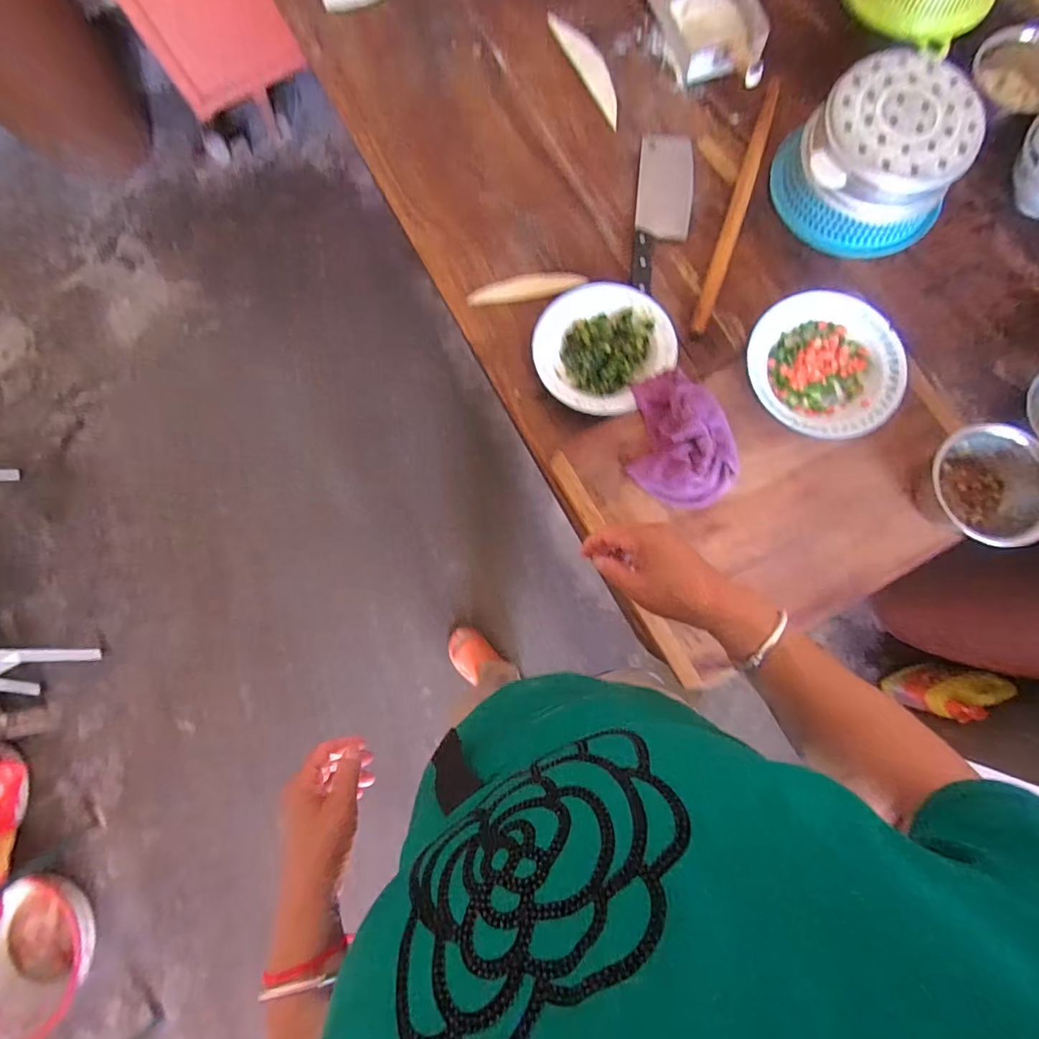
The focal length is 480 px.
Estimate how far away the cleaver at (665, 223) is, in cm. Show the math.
Edges: (662, 135), (650, 293)
Actual size ≈ 23.9 cm
Apparent size = √((662 - 650)² + (293 - 135)²) = 158 px
Depth = focal length × actual size / apparent size = 480 × 23.9 / 158 = 72.6 cm
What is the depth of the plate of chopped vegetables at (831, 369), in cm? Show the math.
Edges: (746, 364), (908, 364)
Actual size ≈ 21.0 cm
Apparent size = 908 - 746 = 162 px
Depth = focal length × actual size / apparent size = 480 × 21.0 / 162 = 62.2 cm
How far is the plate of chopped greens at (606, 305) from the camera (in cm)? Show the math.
Edges: (530, 349), (678, 349)
Actual size ≈ 20.9 cm
Apparent size = 678 - 530 = 148 px
Depth = focal length × actual size / apparent size = 480 × 20.9 / 148 = 67.8 cm
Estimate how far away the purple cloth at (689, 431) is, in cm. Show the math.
Edges: (680, 371), (680, 508)
Actual size ≈ 17.8 cm
Apparent size = 508 - 371 = 137 px
Depth = focal length × actual size / apparent size = 480 × 17.8 / 137 = 62.4 cm
